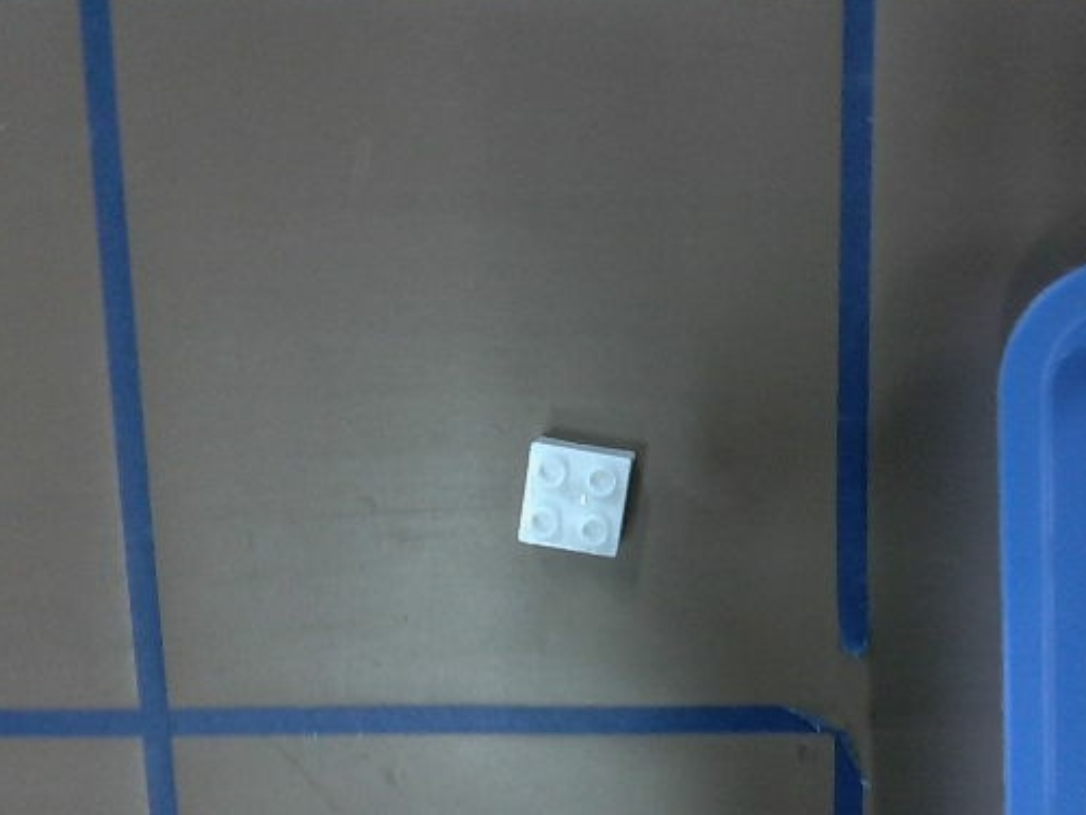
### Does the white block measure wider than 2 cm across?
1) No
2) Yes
2) Yes

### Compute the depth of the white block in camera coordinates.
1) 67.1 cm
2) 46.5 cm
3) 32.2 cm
3) 32.2 cm

